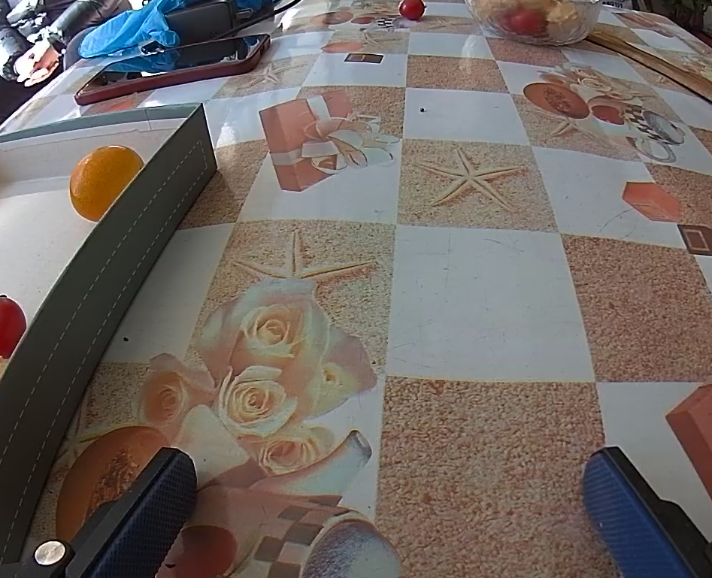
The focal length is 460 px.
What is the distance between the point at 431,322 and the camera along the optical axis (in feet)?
0.465

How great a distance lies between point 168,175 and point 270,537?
0.136 m

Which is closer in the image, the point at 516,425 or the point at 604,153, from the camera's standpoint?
the point at 516,425

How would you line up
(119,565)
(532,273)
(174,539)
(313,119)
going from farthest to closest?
(313,119) > (532,273) > (174,539) > (119,565)

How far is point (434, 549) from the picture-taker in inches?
3.77

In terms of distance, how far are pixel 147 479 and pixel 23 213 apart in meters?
0.201

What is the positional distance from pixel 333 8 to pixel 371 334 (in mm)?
412

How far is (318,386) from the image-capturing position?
0.128 meters

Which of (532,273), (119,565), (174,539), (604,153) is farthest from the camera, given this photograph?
(604,153)

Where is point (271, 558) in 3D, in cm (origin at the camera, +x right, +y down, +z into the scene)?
(-2.1, 6.4, 9.6)

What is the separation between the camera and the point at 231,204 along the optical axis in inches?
7.47

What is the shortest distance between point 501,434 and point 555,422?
0.016 metres

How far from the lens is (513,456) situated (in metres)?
0.110

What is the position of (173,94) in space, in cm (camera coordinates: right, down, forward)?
(-13.1, -14.0, 29.2)

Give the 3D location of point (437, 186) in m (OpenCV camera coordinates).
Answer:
(0.034, -0.044, 0.190)

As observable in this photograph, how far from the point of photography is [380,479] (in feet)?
0.358

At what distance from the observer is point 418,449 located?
0.374 feet

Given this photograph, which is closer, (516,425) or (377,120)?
(516,425)

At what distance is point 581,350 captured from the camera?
130mm

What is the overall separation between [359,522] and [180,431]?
57 mm

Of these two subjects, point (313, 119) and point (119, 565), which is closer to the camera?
point (119, 565)

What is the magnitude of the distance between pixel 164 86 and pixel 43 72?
1.110m

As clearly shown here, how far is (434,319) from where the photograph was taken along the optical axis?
0.467ft
